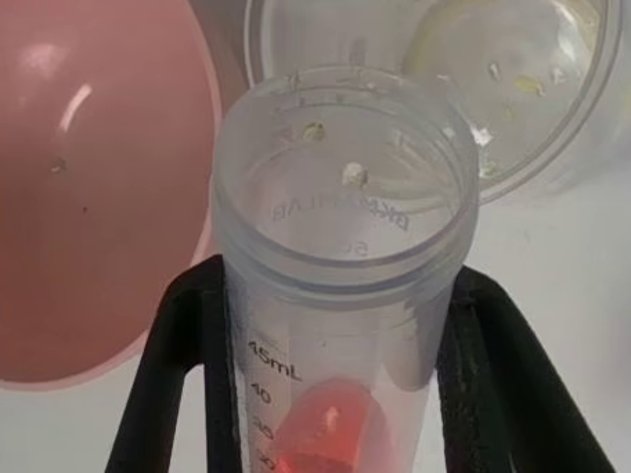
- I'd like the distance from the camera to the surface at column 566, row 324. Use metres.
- approx. 0.290 metres
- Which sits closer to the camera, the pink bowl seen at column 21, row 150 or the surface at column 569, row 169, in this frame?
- the surface at column 569, row 169
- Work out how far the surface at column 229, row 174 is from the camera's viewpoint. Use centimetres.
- approx. 10.8 centimetres
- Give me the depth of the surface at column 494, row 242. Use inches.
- approx. 11.7 inches
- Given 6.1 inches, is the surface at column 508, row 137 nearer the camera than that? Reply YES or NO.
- NO
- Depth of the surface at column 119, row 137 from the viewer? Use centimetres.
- approx. 34.0 centimetres
